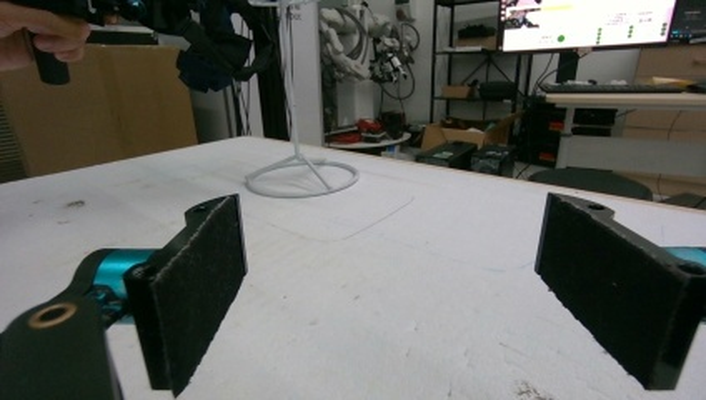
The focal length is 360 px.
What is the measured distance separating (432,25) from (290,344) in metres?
3.425

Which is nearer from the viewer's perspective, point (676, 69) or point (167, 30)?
point (167, 30)

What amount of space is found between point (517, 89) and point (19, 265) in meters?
2.906

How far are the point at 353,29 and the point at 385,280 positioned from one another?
9.723ft

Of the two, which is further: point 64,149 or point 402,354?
point 64,149

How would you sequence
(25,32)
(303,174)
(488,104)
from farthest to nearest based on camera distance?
(488,104) > (303,174) > (25,32)

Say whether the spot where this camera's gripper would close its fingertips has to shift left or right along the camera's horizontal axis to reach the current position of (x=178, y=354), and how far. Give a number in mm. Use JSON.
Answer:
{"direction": "left", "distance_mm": 42}

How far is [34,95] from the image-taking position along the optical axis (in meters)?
1.406

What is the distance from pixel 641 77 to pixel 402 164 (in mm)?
2112

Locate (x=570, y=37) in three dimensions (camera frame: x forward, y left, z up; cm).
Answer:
(143.1, -86.6, 64.4)

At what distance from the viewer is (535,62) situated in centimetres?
271.9

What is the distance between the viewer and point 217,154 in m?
0.597

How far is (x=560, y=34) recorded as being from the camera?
1.439 m

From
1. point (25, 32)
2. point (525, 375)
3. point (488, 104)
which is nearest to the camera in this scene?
point (525, 375)

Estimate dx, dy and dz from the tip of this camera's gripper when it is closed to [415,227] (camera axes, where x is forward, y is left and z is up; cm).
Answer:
(19.8, -4.5, -1.8)

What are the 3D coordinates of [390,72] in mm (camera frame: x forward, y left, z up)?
(2992, -310, 1048)

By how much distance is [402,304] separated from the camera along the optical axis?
8.45 inches

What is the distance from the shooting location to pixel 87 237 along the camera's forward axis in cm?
31.5

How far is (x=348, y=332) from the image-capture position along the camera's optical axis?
0.634ft

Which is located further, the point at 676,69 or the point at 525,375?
the point at 676,69

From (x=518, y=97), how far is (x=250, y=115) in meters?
2.111

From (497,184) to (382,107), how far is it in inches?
130.65

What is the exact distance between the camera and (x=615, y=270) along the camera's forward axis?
2.87 inches

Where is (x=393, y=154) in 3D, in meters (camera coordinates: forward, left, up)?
(2.981, -0.335, 0.370)

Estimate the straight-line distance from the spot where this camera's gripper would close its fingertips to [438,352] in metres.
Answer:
0.101

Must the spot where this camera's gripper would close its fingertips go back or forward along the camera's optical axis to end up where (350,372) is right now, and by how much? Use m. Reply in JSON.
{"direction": "forward", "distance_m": 0.056}

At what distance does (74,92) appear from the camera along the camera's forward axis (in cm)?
150.5
